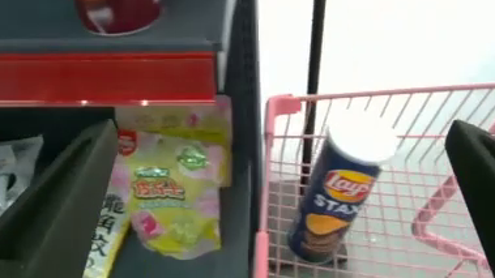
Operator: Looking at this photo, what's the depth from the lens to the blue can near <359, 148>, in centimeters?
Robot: approximately 40.5 cm
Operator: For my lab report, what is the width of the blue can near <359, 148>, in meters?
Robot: approximately 0.062 m
